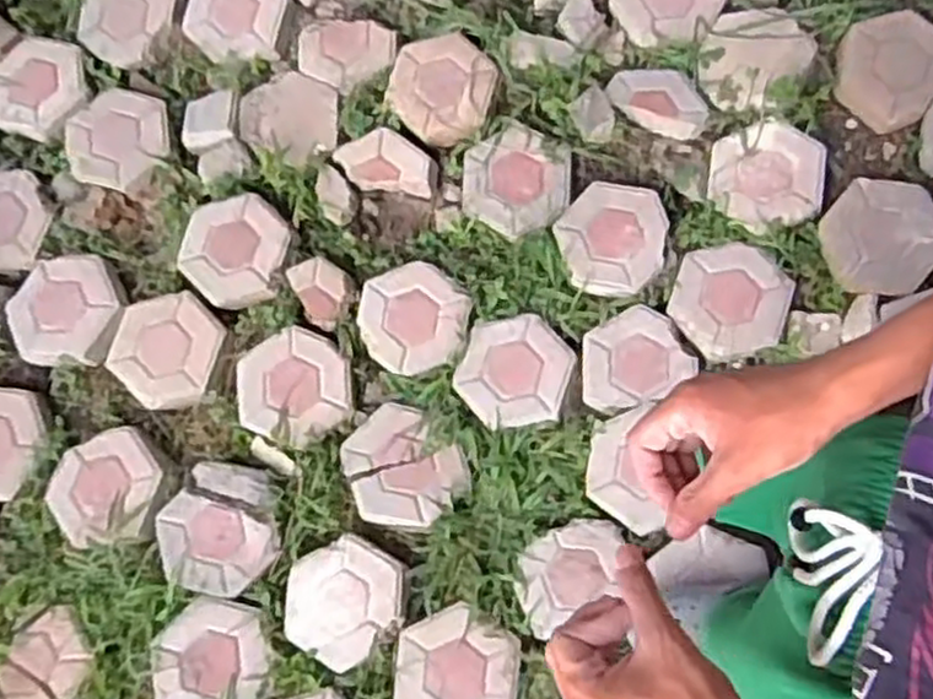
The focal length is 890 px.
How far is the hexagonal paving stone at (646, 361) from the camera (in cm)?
157.4
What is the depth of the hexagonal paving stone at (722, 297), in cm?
158.5
